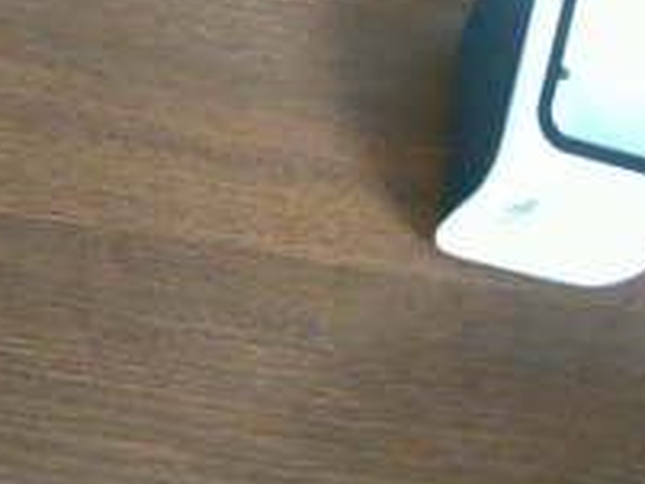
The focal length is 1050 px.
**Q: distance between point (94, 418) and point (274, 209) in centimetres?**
11.6 centimeters.

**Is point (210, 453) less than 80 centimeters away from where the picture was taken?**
Yes.

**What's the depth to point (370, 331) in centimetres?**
43.6 centimeters.

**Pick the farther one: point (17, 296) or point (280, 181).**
Point (280, 181).

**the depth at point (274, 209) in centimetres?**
43.5 centimeters.

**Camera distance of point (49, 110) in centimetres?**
40.8 centimeters.

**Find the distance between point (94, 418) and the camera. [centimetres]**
37.7 centimeters.

